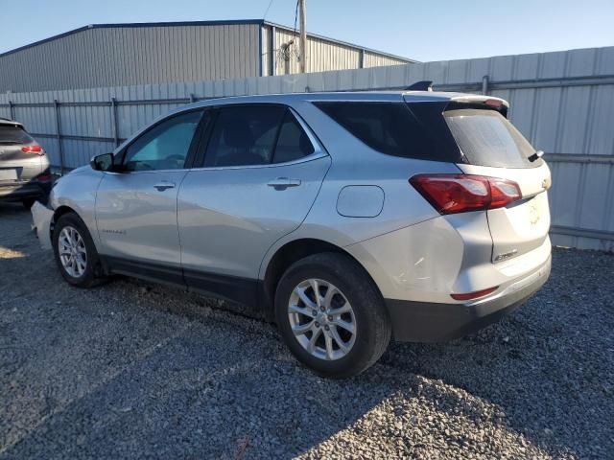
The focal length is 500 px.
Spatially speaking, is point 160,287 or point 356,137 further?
point 160,287

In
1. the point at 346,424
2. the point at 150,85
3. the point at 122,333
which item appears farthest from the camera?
the point at 150,85

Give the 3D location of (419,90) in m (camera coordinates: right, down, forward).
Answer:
(0.78, -0.97, 3.48)

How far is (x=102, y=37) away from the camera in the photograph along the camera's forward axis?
76.1 ft

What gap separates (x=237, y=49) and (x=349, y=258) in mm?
18462

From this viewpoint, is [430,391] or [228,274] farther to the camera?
[228,274]

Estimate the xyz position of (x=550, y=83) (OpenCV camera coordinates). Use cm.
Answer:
(297, -179, 612)

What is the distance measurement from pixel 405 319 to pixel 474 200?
750 mm

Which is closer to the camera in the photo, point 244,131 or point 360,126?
point 360,126

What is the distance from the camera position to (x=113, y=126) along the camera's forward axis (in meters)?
11.7

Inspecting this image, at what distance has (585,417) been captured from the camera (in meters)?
2.75

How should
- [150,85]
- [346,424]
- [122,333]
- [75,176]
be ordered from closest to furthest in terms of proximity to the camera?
[346,424]
[122,333]
[75,176]
[150,85]

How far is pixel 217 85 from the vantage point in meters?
9.73

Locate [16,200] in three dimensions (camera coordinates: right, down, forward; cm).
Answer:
(-491, -50, 848)

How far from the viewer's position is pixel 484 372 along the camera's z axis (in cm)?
323

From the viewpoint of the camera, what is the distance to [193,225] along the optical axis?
144 inches

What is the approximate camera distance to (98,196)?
4434 millimetres

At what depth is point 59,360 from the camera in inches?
133

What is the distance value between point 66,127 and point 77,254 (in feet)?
31.5

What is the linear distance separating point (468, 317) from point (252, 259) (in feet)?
4.73

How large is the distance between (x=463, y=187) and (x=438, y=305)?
2.09ft

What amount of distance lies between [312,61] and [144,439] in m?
20.2

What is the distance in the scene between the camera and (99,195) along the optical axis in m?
4.43
